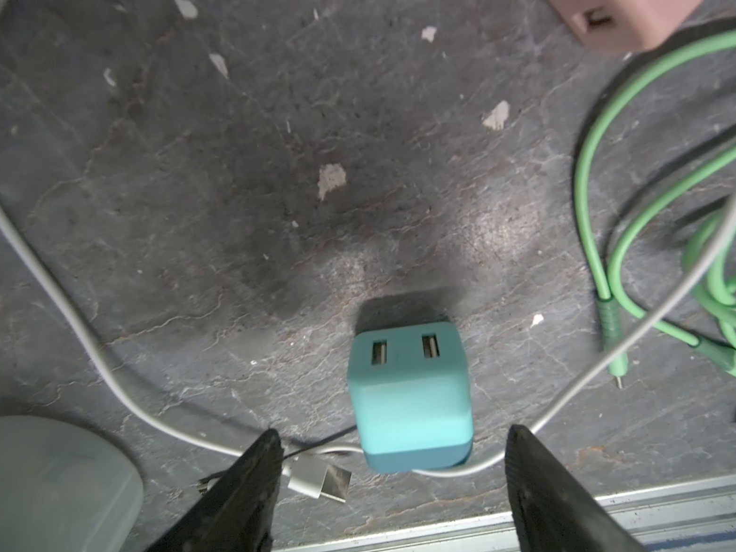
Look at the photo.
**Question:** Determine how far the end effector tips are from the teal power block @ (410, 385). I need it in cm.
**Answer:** 1.8 centimetres.

